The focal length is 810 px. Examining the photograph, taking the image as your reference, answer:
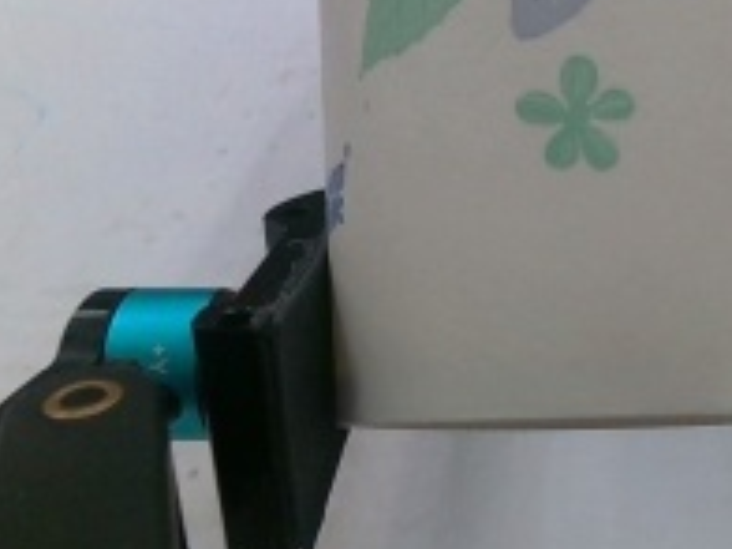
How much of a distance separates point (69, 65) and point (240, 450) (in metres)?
0.363

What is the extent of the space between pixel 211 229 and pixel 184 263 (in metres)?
0.019

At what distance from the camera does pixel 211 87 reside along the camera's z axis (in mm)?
381

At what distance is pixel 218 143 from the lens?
1.132ft

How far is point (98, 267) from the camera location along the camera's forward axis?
29.1 centimetres

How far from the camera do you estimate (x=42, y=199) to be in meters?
0.319

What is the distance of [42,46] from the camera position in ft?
1.356

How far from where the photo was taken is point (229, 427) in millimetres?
75

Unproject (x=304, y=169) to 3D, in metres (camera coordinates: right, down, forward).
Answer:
(-0.023, -0.042, 0.329)

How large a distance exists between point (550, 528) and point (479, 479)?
0.076 feet

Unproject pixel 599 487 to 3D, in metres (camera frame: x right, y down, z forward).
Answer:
(0.063, 0.057, 0.213)

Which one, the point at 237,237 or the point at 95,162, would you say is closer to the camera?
the point at 237,237

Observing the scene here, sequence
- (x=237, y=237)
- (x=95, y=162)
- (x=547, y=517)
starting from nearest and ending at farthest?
1. (x=547, y=517)
2. (x=237, y=237)
3. (x=95, y=162)

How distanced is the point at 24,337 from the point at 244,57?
18.7 centimetres

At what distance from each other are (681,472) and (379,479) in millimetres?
83

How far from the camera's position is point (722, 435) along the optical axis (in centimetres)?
22.3

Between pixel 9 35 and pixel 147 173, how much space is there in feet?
0.486

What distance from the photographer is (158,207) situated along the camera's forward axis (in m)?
0.314

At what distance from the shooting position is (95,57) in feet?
1.327

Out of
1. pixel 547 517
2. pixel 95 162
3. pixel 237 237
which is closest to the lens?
pixel 547 517

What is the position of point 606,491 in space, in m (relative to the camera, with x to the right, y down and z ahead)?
(0.065, 0.058, 0.213)

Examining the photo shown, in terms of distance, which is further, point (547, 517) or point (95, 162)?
point (95, 162)
